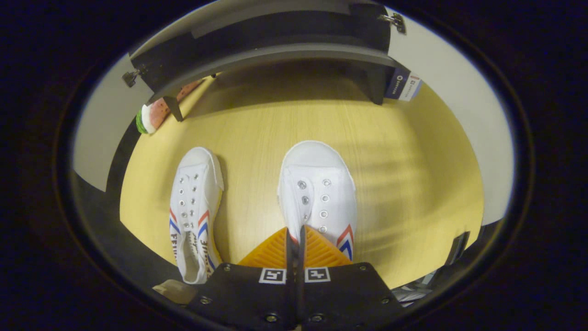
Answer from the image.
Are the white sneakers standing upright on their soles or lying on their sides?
They are standing upright on their soles.

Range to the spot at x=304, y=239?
Roughly 11.1 centimetres.

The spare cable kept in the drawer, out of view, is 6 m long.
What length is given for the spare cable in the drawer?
The spare cable is given as 6 m long.

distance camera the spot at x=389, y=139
Roughly 19.9 centimetres.

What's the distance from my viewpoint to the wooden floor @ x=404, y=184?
Roughly 16.9 centimetres.

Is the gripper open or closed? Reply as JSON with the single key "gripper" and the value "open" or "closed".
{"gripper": "closed"}

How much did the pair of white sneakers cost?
Can't tell from the photo

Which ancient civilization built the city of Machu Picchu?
Machu Picchu was built by the Inca.

